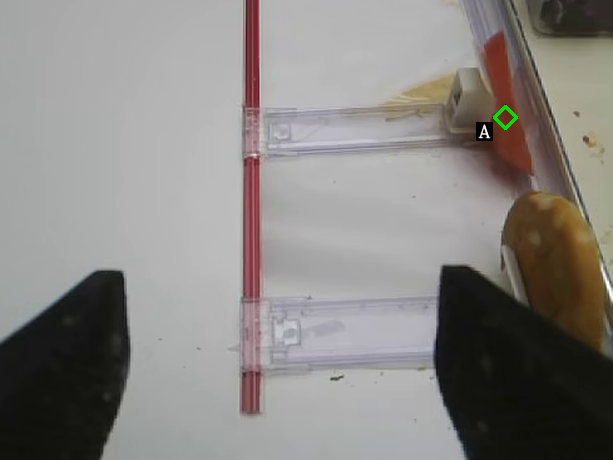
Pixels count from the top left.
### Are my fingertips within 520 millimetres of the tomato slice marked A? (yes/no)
Yes

